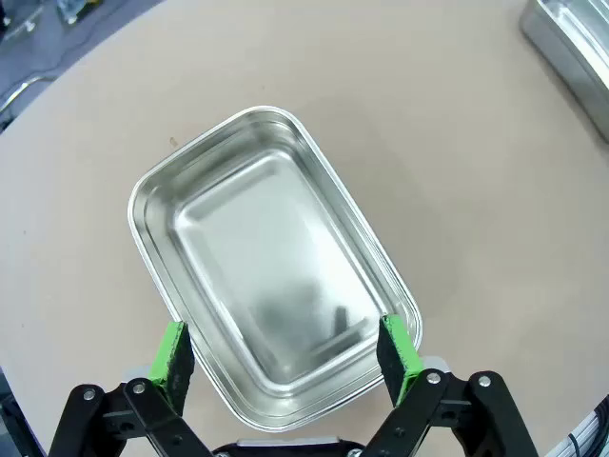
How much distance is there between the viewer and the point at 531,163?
0.249m

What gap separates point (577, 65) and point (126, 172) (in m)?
0.421

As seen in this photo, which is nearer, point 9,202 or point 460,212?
point 460,212

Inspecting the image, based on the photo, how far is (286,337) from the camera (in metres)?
0.243

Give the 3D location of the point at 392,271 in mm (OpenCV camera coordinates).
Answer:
(57, 25, 217)

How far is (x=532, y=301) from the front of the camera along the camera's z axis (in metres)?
0.238

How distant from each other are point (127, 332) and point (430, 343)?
244 millimetres

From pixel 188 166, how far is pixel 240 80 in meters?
0.097

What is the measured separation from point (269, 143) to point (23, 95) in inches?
76.59

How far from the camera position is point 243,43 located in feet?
0.901

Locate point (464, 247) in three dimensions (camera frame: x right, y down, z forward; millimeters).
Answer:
(123, 10, 246)

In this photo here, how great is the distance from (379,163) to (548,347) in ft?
0.705

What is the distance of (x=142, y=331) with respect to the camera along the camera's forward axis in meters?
0.254

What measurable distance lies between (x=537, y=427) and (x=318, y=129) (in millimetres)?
325

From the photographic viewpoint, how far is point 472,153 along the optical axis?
253mm

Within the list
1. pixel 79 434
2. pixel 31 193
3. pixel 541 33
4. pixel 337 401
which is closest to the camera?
pixel 79 434

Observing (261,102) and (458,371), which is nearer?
(458,371)

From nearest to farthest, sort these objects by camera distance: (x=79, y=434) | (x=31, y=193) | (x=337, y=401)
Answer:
(x=79, y=434), (x=337, y=401), (x=31, y=193)

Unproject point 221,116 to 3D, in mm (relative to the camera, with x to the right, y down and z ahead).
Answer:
(-68, -96, 268)

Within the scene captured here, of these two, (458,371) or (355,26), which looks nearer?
(458,371)

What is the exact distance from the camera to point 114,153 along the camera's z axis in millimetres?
272

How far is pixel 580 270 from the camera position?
23.7 cm

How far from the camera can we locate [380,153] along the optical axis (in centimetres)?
25.7
